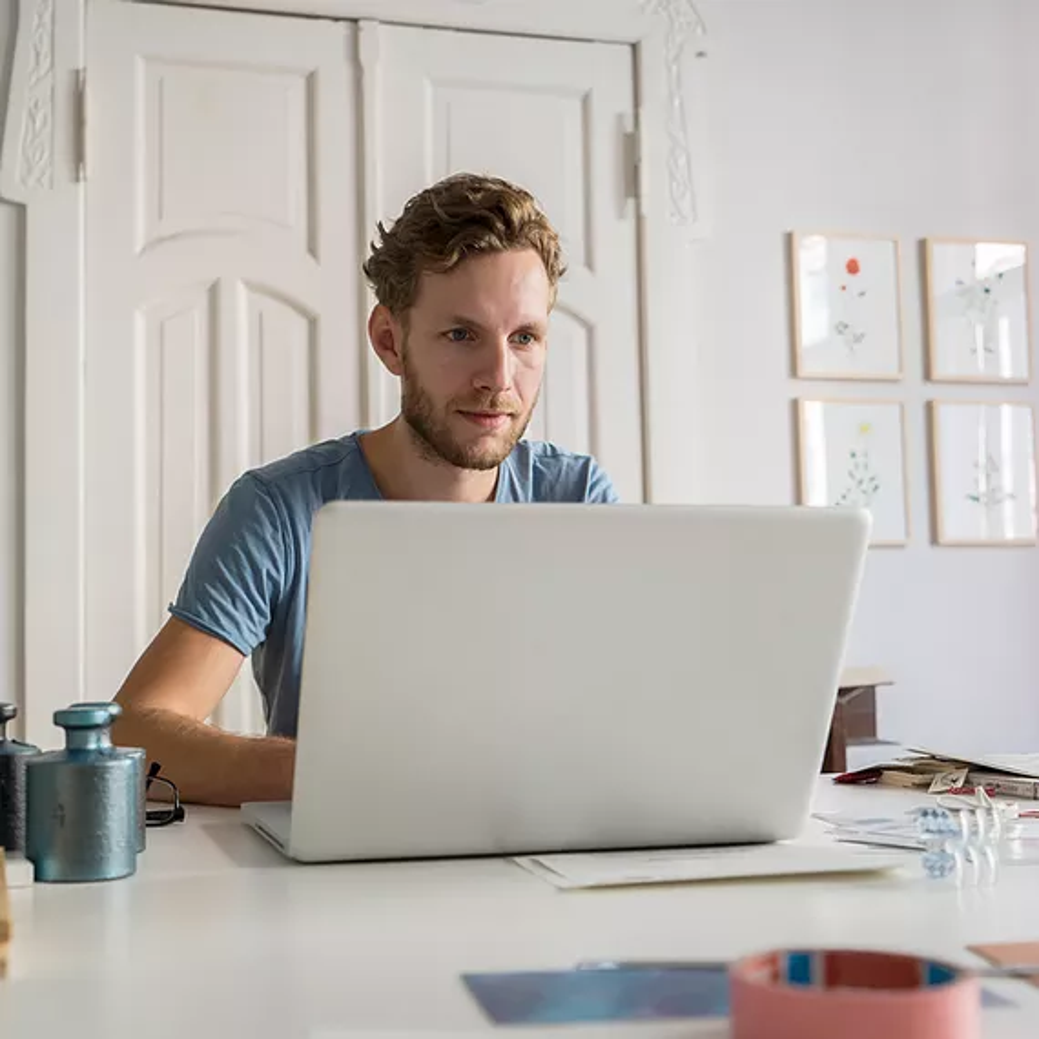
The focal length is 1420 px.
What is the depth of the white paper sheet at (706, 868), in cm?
98.4
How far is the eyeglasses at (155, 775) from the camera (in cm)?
124.7
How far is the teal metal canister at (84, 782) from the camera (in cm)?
96.5
